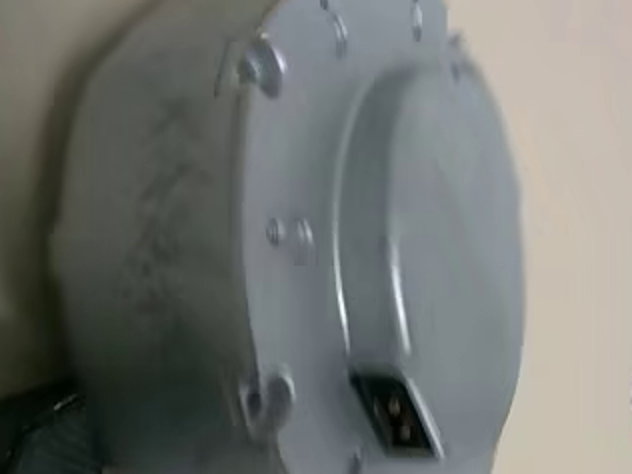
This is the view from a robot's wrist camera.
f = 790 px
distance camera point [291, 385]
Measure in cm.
It's roughly 8.0 centimetres from the lens.
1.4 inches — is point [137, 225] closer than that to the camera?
no
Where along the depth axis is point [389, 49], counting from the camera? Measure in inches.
Estimated at 4.3 inches.
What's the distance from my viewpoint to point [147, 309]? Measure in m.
Around 0.083 metres.
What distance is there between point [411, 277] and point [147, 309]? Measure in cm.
Roughly 3.3 centimetres in a straight line.
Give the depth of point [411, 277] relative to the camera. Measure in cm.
Approximately 9.7 centimetres.
